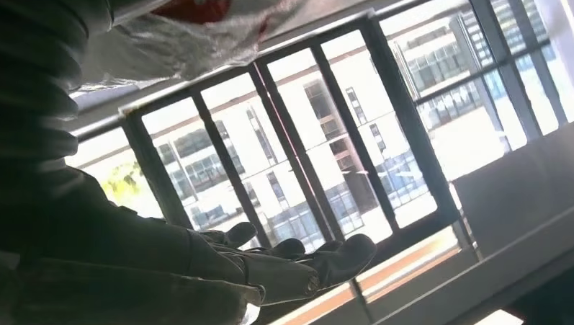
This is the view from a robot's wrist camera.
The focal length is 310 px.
Say how far the spot at pixel [315, 146] is from the spot at pixel [493, 87]. Give it in metres. Leave out the unit.
1.77

Does the gap between the lens and the spot at pixel [337, 56] exceed 7 metres?
no

how far the spot at pixel [487, 81] from the spot at pixel [429, 75]
Give it in metres. Leave out the unit.
0.57

